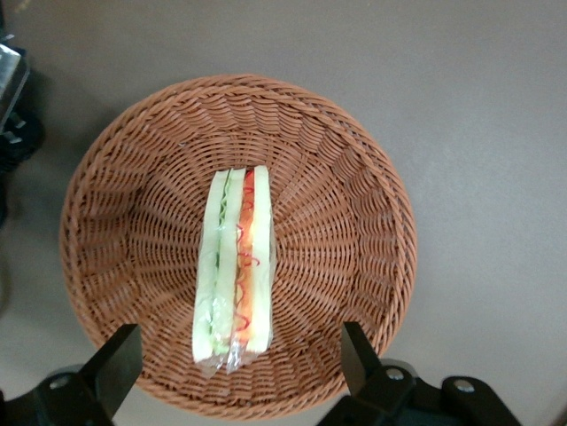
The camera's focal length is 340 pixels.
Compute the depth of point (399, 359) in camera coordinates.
0.356 meters
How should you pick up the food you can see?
Grip it gently so it isn't squashed.
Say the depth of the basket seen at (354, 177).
0.289 meters
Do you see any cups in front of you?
No, no cups.
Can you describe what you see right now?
A plastic-wrapped sandwich with green and orange-red filling lies in a round brown wicker basket on a plain grey surface, with my black gripper fingers at the bottom of the view.
